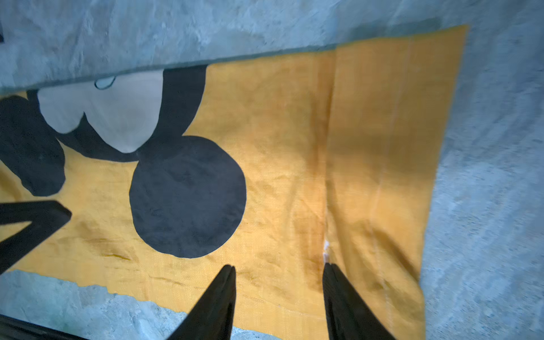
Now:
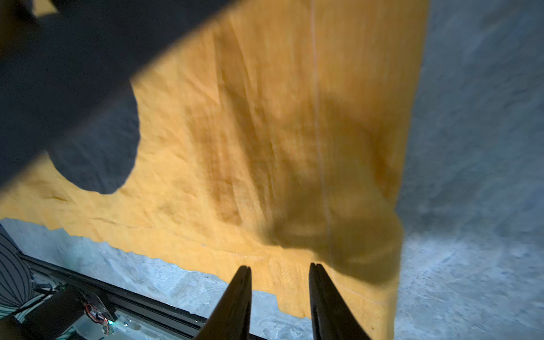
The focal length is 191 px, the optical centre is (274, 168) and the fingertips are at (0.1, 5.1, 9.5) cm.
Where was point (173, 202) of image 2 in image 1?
[255, 269]
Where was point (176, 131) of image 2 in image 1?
[273, 220]
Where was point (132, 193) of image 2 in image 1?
[218, 259]
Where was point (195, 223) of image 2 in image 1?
[275, 287]
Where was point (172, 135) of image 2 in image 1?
[269, 222]
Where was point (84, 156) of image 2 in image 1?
[170, 225]
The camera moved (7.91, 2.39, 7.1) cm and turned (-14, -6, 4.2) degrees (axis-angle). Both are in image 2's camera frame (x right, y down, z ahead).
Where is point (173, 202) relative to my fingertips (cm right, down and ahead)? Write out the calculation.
In image 1: (255, 269)
Lens distortion: small
Without the rotation = (255, 269) rotated by (14, 6, -4.2) degrees = (281, 215)
Disparity in x = 281 - 173 = 108 px
Pixels from centre = 281 - 274 = 7 px
Depth = (focal length * move right - pixels from centre * move ahead) / disparity = (191 * 7.91 - 7 * 7.1) / 108 = (1510.81 - 49.7) / 108 = 1461.11 / 108 = 13.5 cm
Right of the camera ~ -7.2 cm
Down from the camera ~ 2.2 cm
From the fingertips = (right, down, depth) - fingertips = (-7.2, 2.2, 13.5) - (0.1, 5.1, 9.5) = (-7.3, -2.9, 4.0) cm
Is that point where the fingertips would close? no
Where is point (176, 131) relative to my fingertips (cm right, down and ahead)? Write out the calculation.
In image 1: (273, 220)
Lens distortion: small
Without the rotation = (273, 220) rotated by (14, 6, -4.2) degrees = (295, 171)
Disparity in x = 295 - 176 = 119 px
Pixels from centre = 295 - 274 = 21 px
Depth = (focal length * move right - pixels from centre * move ahead) / disparity = (191 * 7.91 - 21 * 7.1) / 119 = (1510.81 - 149.1) / 119 = 1361.71 / 119 = 11.4 cm
Right of the camera = (x - centre x) * depth / focal length = (176 - 274) * 11.4 / 191 = -5.8 cm
Down from the camera = (y - centre y) * depth / focal length = (131 - 168) * 11.4 / 191 = -2.2 cm
From the fingertips = (right, down, depth) - fingertips = (-5.8, -2.2, 11.4) - (0.1, 5.1, 9.5) = (-5.9, -7.3, 1.9) cm
Is that point where the fingertips would close? no
